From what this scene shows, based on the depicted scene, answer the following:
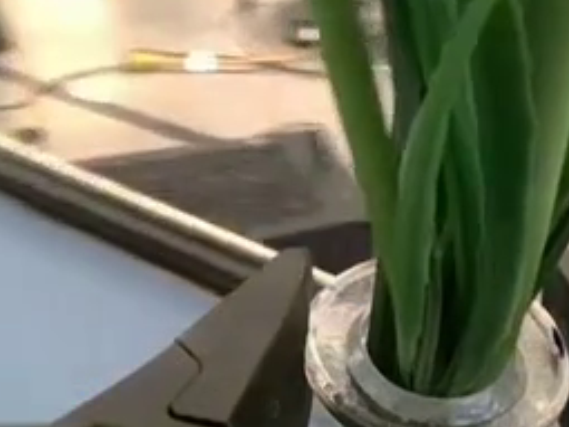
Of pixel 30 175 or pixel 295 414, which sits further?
pixel 30 175

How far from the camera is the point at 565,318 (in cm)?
9.3

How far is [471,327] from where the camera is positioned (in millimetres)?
85

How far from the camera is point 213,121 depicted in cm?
254.2

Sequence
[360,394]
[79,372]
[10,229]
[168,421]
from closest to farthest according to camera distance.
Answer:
[168,421] → [360,394] → [79,372] → [10,229]

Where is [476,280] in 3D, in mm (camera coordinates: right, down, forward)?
(22, 8, 81)

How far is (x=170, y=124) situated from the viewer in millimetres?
2503

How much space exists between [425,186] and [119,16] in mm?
3483

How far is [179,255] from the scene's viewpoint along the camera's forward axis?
40.1 centimetres

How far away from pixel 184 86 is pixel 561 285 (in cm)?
276.5

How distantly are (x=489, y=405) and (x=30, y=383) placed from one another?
0.289 meters

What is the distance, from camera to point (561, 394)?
3.56 inches

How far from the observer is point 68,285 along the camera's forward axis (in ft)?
1.309

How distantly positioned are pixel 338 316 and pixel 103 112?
8.298ft

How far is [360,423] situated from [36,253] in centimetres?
35.9

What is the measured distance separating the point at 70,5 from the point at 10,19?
29.2cm

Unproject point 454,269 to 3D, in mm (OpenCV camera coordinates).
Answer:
(20, 6, 82)

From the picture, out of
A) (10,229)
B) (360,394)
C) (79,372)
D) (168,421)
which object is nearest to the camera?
(168,421)

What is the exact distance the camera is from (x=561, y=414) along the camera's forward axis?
0.096 meters

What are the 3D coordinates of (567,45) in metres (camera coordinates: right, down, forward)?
(0.026, -0.015, 0.063)

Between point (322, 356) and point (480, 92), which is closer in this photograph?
point (480, 92)

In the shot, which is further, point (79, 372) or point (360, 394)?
point (79, 372)

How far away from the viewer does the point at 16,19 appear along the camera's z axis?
10.642ft
